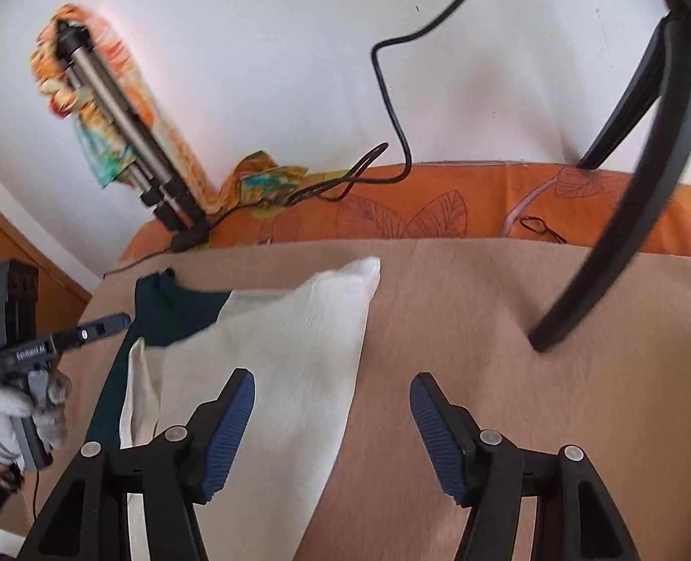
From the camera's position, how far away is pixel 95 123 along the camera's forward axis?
7.67 inches

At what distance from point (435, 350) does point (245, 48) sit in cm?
24.6

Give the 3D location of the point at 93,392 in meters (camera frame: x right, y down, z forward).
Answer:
(-0.290, 0.128, 0.250)

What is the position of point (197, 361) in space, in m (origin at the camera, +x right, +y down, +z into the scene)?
(-0.094, 0.052, 0.176)

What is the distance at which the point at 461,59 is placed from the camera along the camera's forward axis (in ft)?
0.49

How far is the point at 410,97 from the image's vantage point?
187mm

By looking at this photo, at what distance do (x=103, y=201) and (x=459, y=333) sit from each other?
65.4 centimetres

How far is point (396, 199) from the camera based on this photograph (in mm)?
221

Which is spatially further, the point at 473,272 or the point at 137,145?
the point at 137,145

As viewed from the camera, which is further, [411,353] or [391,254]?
[391,254]

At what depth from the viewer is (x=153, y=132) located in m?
0.23

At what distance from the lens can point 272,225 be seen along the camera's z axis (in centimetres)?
26.4

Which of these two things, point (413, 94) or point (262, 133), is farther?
point (262, 133)

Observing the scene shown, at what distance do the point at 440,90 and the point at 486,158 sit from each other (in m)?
0.06

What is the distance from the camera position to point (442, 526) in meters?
0.09

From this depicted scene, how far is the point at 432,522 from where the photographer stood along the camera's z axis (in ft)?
0.31

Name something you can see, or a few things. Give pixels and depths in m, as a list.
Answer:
- white garment (274,346): 0.163 m

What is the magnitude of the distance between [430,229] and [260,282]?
12.6 centimetres
